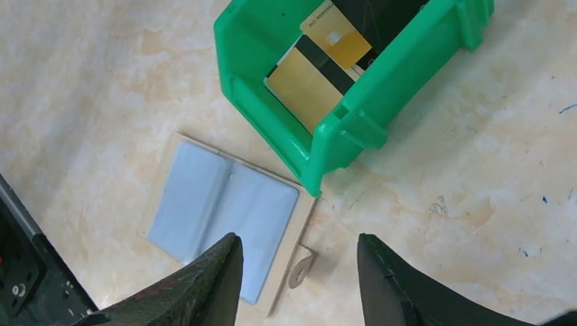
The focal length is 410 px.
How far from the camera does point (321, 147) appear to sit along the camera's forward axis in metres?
0.235

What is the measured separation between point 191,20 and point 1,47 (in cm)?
33.5

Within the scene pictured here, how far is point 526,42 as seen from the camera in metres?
0.255

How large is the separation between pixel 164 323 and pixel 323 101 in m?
0.244

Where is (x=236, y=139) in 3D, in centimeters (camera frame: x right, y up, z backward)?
(-4.3, 2.0, -35.5)

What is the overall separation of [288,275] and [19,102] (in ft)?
1.415

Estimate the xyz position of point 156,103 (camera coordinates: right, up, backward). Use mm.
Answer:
(-128, 57, -409)

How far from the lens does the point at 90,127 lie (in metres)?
0.453

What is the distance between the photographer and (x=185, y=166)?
36.4cm

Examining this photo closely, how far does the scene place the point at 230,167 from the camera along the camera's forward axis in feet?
1.110

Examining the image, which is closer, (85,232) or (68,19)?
(85,232)

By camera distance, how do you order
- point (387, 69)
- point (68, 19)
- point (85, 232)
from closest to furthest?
1. point (387, 69)
2. point (85, 232)
3. point (68, 19)

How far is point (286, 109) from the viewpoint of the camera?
1.030ft

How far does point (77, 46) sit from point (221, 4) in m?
0.207

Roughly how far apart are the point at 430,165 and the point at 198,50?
243 millimetres

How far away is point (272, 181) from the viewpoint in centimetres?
32.2

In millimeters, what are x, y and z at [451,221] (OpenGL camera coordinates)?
(106, -38, -257)

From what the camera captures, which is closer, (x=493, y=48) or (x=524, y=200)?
(x=524, y=200)

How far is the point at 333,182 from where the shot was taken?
303 mm

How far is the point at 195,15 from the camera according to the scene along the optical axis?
40.4cm

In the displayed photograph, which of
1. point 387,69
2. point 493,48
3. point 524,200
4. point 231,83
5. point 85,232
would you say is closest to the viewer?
point 387,69

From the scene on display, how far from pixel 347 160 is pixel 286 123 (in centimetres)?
5.0

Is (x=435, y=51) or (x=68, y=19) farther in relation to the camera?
(x=68, y=19)
